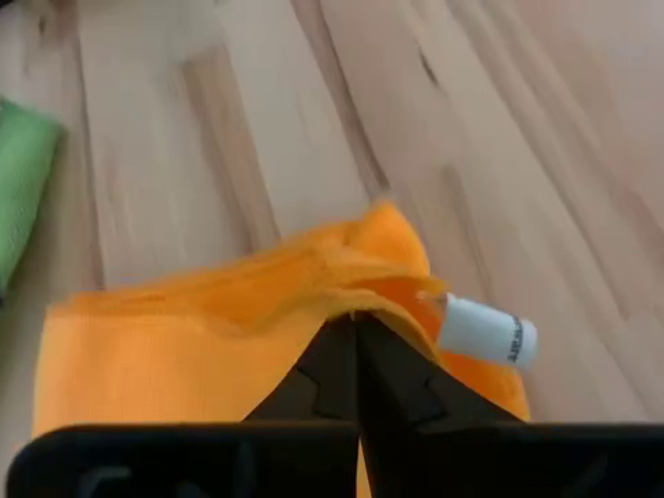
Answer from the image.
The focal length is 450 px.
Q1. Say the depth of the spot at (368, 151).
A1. 20.9 centimetres

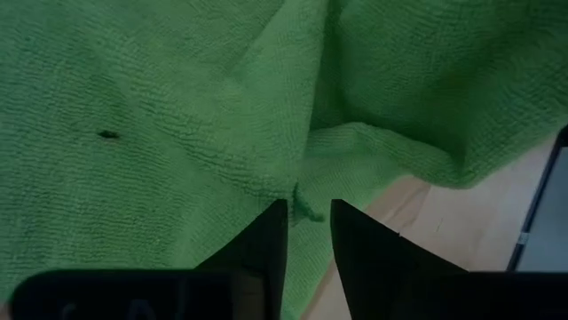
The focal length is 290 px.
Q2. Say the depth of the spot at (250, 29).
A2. 15.4 centimetres

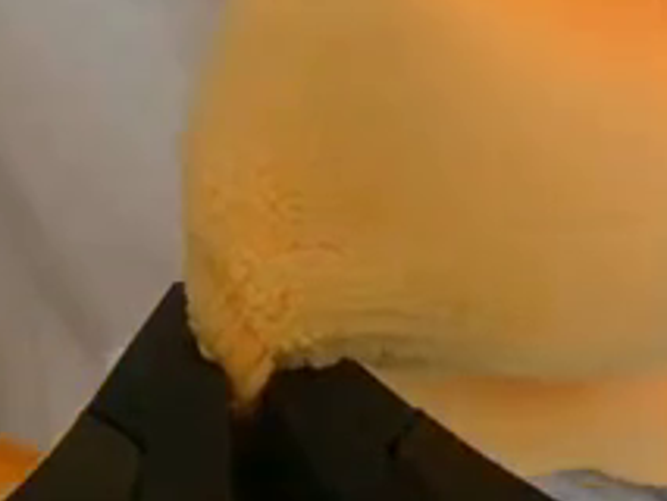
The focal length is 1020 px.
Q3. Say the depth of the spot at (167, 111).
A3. 37.0 centimetres

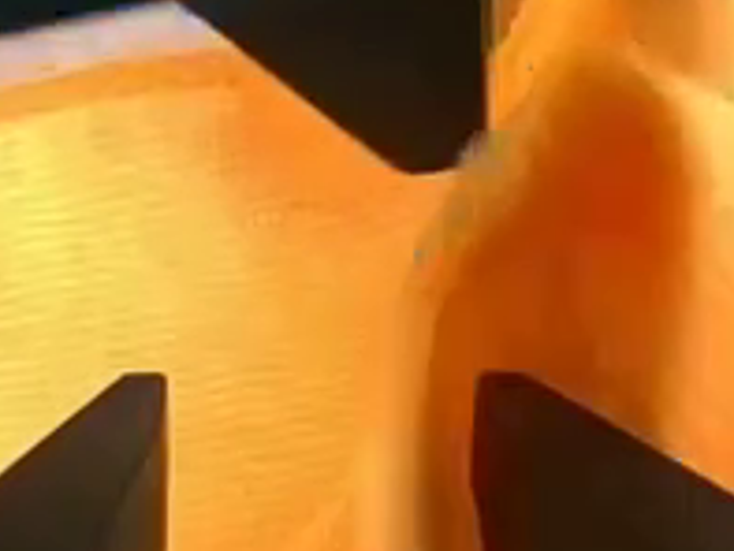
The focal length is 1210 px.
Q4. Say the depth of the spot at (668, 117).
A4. 14.0 centimetres

